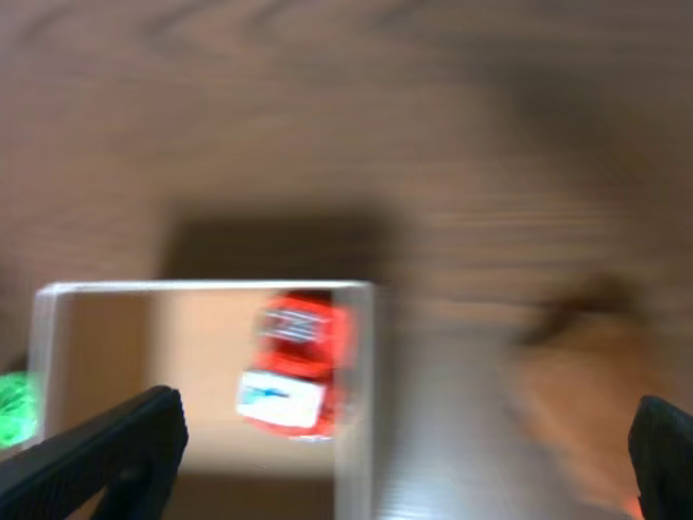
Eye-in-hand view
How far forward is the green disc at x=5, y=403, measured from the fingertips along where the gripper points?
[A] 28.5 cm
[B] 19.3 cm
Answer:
[B] 19.3 cm
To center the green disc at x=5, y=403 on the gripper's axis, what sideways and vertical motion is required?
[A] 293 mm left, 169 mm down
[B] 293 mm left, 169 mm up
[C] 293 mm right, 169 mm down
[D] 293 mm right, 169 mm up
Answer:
[A] 293 mm left, 169 mm down
